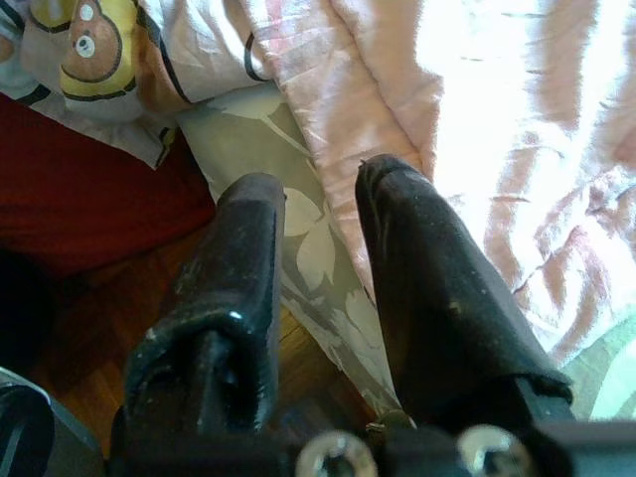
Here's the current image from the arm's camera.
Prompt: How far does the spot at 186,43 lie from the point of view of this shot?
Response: Close to 0.249 m.

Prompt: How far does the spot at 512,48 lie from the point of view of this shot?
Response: Close to 0.227 m.

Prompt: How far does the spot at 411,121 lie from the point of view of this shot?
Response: Close to 0.216 m.

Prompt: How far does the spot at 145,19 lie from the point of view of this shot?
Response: Close to 0.245 m.

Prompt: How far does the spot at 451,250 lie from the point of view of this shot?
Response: Close to 0.065 m.

